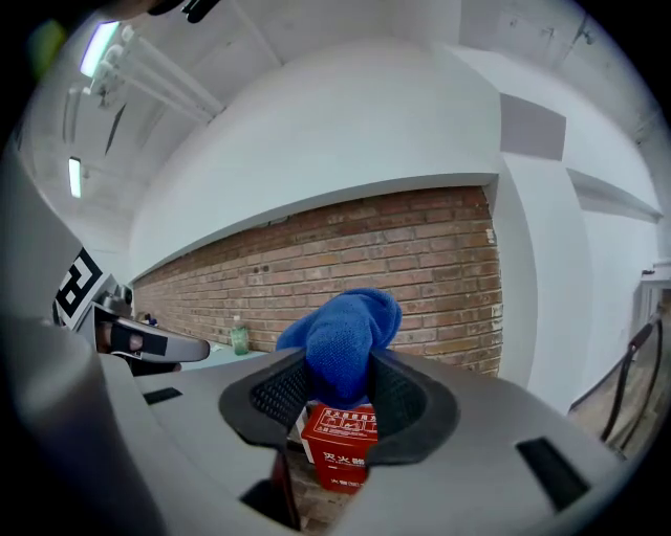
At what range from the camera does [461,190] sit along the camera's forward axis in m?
0.553

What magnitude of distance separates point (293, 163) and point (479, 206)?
83.8cm

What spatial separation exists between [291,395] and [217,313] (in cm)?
114.9

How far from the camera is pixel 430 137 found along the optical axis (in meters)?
0.458

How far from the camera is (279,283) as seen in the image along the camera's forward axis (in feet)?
2.487

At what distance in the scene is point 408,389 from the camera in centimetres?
6.2

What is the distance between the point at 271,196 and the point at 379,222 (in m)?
0.483

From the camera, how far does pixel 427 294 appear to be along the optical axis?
0.579 metres

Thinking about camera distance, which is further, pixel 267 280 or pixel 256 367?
pixel 267 280

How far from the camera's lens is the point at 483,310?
0.508 m

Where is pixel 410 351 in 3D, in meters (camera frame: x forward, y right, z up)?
(0.579, 0.291, -0.336)

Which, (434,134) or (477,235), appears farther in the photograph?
(477,235)

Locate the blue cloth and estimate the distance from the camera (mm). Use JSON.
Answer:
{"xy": [343, 333], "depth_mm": 95}

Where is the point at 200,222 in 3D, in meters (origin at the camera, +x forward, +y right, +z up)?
(0.786, -0.862, 0.292)

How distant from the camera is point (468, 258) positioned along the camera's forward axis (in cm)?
54.1

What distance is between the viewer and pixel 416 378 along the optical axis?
0.202 feet

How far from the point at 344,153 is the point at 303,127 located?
31.1 centimetres

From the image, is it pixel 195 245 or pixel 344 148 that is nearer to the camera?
pixel 344 148
